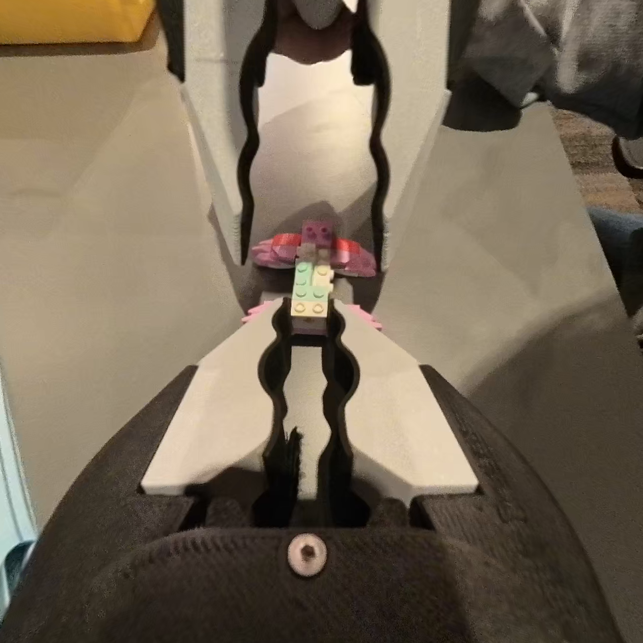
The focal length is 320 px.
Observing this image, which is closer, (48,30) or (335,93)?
(335,93)

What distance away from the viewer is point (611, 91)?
0.756ft

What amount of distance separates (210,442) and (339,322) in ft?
0.212

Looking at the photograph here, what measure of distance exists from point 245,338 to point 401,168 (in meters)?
0.082

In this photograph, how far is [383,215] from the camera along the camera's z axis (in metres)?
0.124

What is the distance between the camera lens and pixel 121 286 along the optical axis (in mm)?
184

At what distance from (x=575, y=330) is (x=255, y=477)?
0.178 metres

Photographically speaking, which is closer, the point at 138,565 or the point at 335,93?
the point at 138,565

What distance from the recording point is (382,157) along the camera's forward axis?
12.2cm

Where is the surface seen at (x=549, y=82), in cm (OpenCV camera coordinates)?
(15.3, -16.0, 23.1)

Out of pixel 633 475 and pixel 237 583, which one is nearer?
pixel 237 583

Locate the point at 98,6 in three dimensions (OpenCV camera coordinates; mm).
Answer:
(-179, -250, 264)

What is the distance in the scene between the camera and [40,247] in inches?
7.73

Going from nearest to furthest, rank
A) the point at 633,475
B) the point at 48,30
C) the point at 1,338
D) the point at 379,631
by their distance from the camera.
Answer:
1. the point at 379,631
2. the point at 633,475
3. the point at 1,338
4. the point at 48,30

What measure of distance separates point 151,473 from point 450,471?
0.202 feet

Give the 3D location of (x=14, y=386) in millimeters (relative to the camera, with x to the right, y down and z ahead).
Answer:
(-159, 34, 159)

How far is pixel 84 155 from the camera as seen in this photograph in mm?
230

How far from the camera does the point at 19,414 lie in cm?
15.3

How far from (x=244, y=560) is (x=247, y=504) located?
21mm

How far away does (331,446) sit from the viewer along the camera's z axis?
5.71 inches

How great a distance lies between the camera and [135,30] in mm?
281

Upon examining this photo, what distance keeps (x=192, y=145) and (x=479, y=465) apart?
0.259m

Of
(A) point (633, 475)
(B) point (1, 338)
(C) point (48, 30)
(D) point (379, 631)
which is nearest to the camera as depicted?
(D) point (379, 631)
